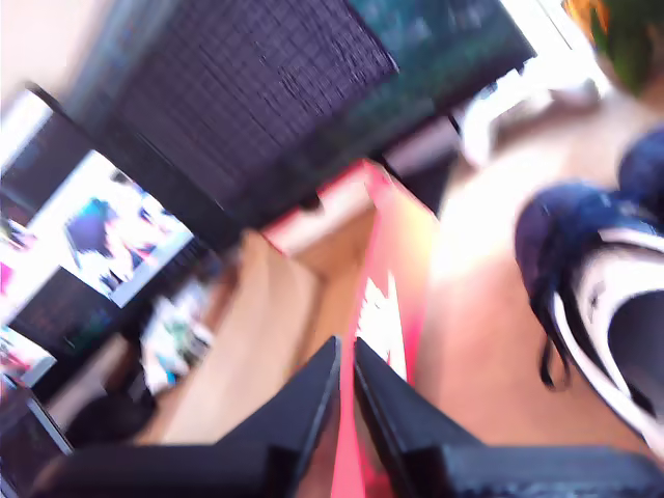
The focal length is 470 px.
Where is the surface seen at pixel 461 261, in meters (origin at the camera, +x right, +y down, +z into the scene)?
(0.125, 0.013, 0.481)

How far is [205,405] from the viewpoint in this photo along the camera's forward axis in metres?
0.536

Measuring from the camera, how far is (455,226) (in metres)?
0.530

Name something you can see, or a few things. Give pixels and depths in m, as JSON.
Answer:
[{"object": "blue shoe", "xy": [591, 270], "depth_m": 0.245}]

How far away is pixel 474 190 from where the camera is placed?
55.0 centimetres

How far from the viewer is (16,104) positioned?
699 mm

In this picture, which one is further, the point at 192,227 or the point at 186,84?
the point at 192,227

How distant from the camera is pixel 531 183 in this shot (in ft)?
1.573

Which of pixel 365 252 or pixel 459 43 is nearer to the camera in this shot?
pixel 459 43

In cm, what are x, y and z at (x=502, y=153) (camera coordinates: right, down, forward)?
(19.3, -11.4, 55.7)

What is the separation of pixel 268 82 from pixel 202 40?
7.8cm

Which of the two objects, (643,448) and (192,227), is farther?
(192,227)

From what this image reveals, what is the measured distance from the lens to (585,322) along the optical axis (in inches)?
9.27

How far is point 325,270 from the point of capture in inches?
25.24

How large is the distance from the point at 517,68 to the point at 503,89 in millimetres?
156

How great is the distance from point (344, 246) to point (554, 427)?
1.118ft

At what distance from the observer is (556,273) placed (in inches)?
10.19

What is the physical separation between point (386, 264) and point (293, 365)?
0.226 m
